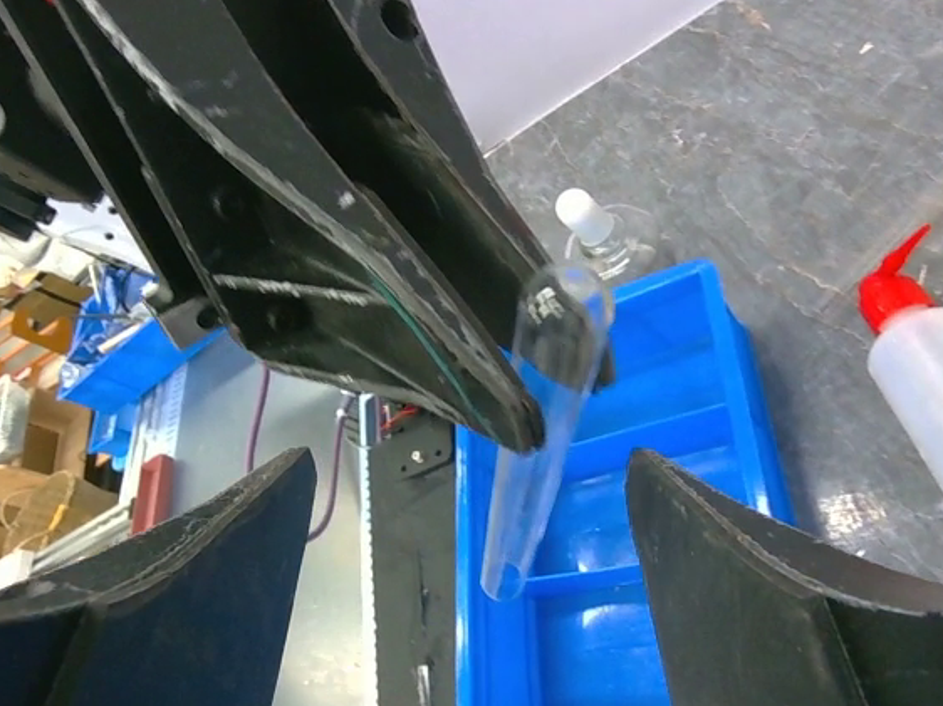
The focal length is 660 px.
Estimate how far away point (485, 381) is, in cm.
11.5
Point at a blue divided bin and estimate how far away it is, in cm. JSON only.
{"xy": [561, 676], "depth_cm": 44.0}
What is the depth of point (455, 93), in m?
0.737
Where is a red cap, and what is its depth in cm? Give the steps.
Pixel: (886, 294)
Edge pixels: (884, 258), (924, 305)
Span in the image = sqrt((924 - 884)^2 + (305 - 258)^2) = 62 px
Physical span: about 3.4 cm
Distance = focal length * physical span / span in the image = 660 * 3.4 / 62 = 36.2 cm
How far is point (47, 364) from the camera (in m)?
2.503
